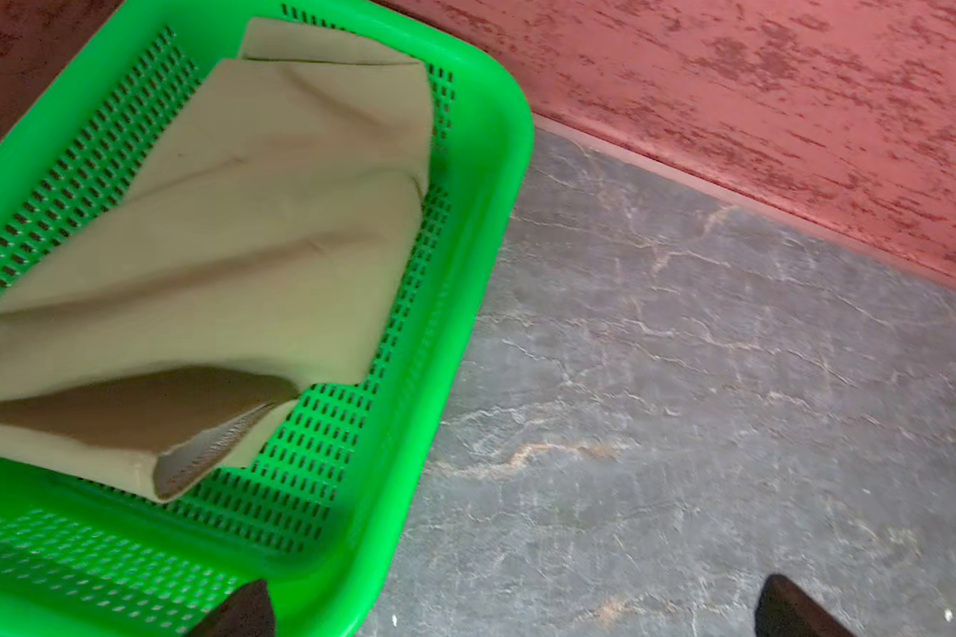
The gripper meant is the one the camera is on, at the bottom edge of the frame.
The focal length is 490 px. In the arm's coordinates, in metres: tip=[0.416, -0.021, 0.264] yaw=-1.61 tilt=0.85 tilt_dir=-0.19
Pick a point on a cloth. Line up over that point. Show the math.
Cloth: at (142, 361)
Going straight down, the gripper lands at: (443, 552)
Offset right in the picture ~ -0.162 m
Offset up in the picture ~ 0.090 m
Picture right, in the arm's axes = (cos(yaw), sin(yaw)) = (cos(-1.61), sin(-1.61)) = (-0.039, -0.999)
Picture up, in the arm's axes = (-sin(yaw), cos(yaw)) = (0.999, -0.039)
Move = offset right * picture right + offset up * picture up = -0.162 * (-0.039, -0.999) + 0.090 * (0.999, -0.039) = (0.096, 0.158) m
Goal = tip + move = (0.416, -0.021) + (0.096, 0.158) = (0.512, 0.137) m
Distance to move = sqrt(0.096**2 + 0.158**2) = 0.185 m
Lined up already (within 0.02 m)? 0.185 >= 0.02, so no
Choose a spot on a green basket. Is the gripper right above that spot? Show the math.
Green basket: at (36, 558)
Going straight down, the gripper lands at: (443, 552)
Offset right in the picture ~ -0.199 m
Offset up in the picture ~ 0.002 m
Picture right, in the arm's axes = (cos(yaw), sin(yaw)) = (cos(-1.61), sin(-1.61)) = (-0.039, -0.999)
Picture up, in the arm's axes = (-sin(yaw), cos(yaw)) = (0.999, -0.039)
Move = offset right * picture right + offset up * picture up = -0.199 * (-0.039, -0.999) + 0.002 * (0.999, -0.039) = (0.010, 0.199) m
Goal = tip + move = (0.416, -0.021) + (0.010, 0.199) = (0.426, 0.178) m
Distance to move = sqrt(0.010**2 + 0.199**2) = 0.199 m
Lined up (within 0.02 m)? 0.199 >= 0.02, so no
